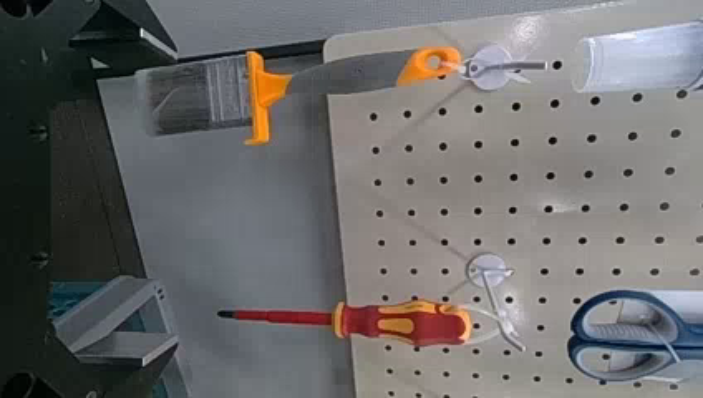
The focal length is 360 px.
**From the camera, how far is the surface at (x=214, y=224)? Reply in plain English.**
About 397 millimetres from the camera.

**From the camera, how far is the surface at (x=335, y=111)? Reply in plain English.**
About 313 millimetres from the camera.

**From the camera, how far is the surface at (x=425, y=90)? Reply in plain English.**
About 294 millimetres from the camera.

**From the camera, how far is the surface at (x=322, y=169)? Reply in plain English.**
About 357 millimetres from the camera.

**From the camera, how far is the surface at (x=606, y=143)? Reply in plain English.**
About 281 millimetres from the camera.

**From the camera, how far is the surface at (x=292, y=209)? Reply in plain English.**
About 376 millimetres from the camera.

**Estimate how far the surface at (x=314, y=289) lies from the surface at (x=425, y=90) in the physical scene. Reply in plain English.**
Around 238 millimetres.

**Can you measure the surface at (x=214, y=224) to the surface at (x=322, y=169)? Reply in plain English.**
They're about 141 millimetres apart.

